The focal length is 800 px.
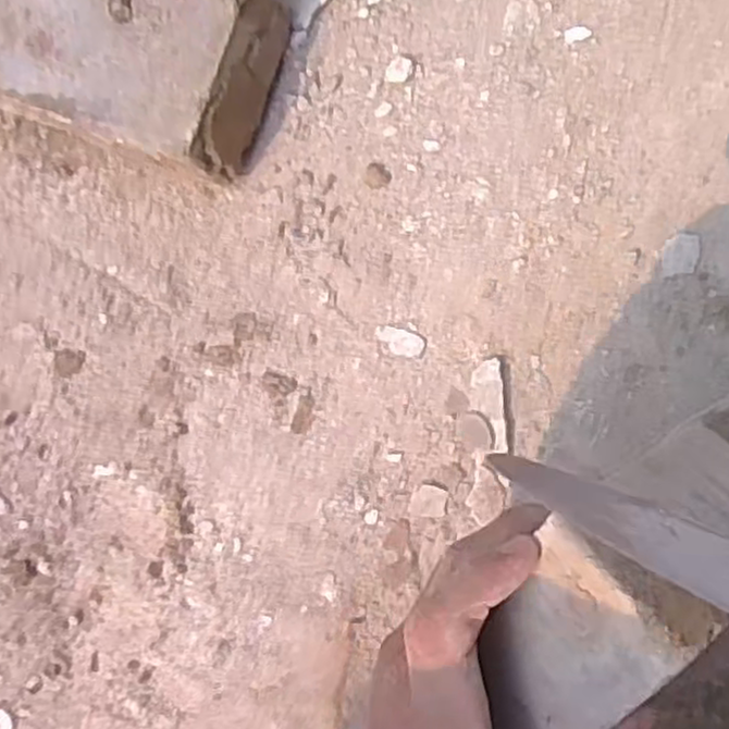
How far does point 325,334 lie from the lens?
18.66 inches

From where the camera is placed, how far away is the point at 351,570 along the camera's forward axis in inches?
18.50

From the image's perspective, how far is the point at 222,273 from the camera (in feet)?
1.617

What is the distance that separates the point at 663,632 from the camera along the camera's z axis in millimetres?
222

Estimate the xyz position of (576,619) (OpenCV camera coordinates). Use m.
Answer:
(0.068, 0.082, 0.244)

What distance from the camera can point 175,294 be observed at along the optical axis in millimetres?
498

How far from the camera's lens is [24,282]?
1.706 ft

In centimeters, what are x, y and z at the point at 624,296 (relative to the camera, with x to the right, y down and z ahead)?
(14.7, -3.7, 43.6)

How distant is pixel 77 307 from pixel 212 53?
0.563ft

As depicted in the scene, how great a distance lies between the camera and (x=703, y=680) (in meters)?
0.422

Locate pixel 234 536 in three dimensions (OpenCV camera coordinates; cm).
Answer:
(-7.1, 10.2, 48.2)

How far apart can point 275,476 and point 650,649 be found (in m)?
0.288

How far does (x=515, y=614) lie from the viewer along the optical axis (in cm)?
26.5

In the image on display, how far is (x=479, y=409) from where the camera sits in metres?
0.448

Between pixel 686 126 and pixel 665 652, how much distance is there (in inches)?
12.44

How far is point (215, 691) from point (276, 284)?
24.0 cm

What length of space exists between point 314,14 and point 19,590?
1.245ft
